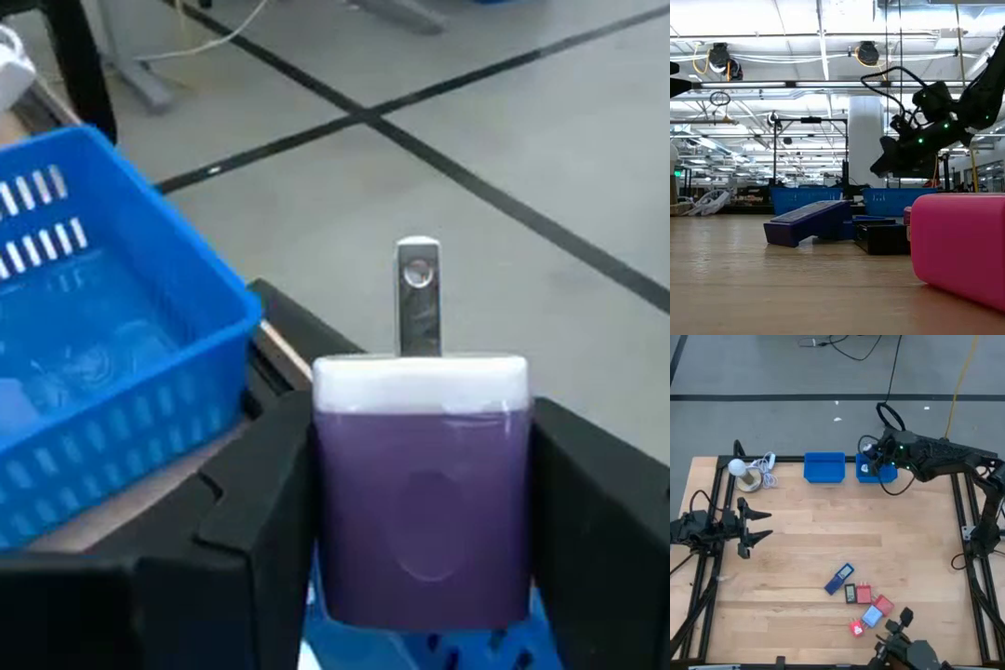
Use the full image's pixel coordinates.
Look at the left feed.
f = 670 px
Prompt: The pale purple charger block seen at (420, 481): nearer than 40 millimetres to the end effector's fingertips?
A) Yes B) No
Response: A

